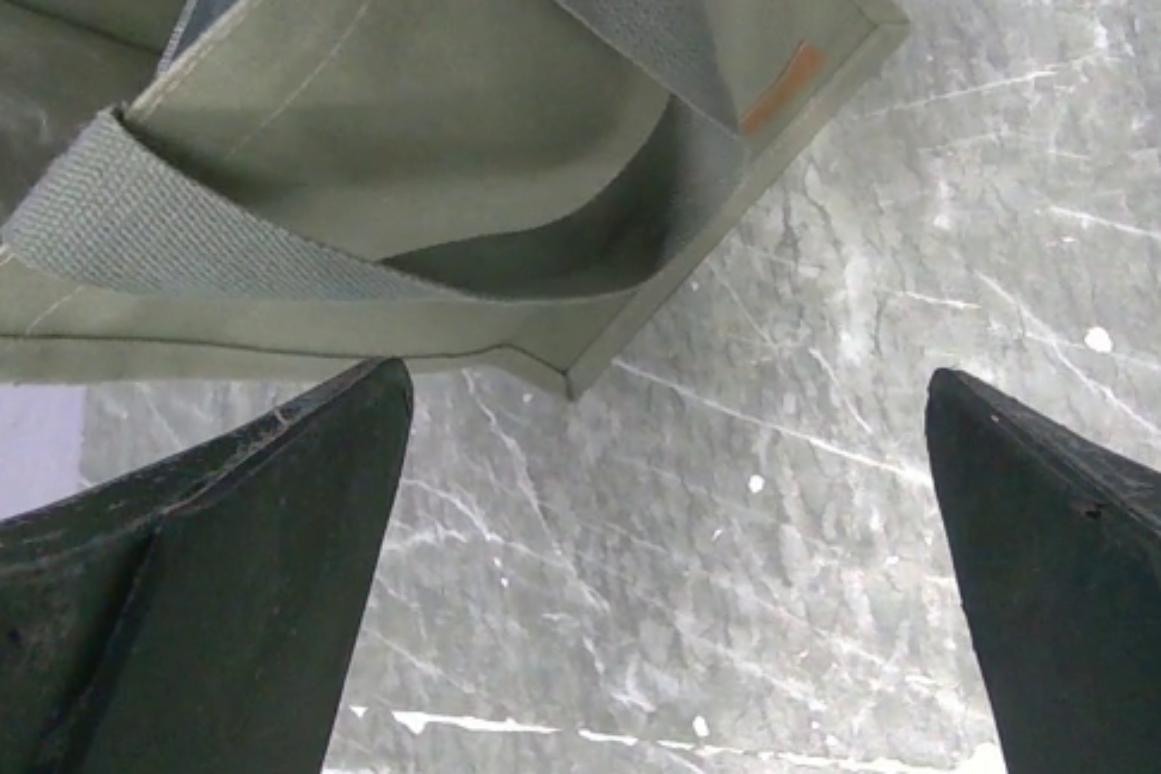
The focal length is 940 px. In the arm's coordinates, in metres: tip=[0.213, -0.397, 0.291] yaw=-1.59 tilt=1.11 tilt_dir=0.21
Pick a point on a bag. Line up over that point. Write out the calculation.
Bag: pixel (557, 5)
Spot straight below the gripper: (957, 426)
Error right in the picture ≈ -0.061 m
Error up in the picture ≈ 0.104 m
Picture right, in the arm's axes = (cos(yaw), sin(yaw)) = (cos(-1.59), sin(-1.59)) = (-0.019, -1.000)
Picture up, in the arm's axes = (-sin(yaw), cos(yaw)) = (1.000, -0.019)
Move = error right × picture right + error up × picture up = -0.061 × (-0.019, -1.000) + 0.104 × (1.000, -0.019) = (0.105, 0.059) m
New position = tip + move = (0.213, -0.397) + (0.105, 0.059) = (0.318, -0.338) m
Distance to move = √(0.105² + 0.059²) = 0.120 m
Lined up already (within 0.02 m)? 0.120 ≥ 0.02, so no
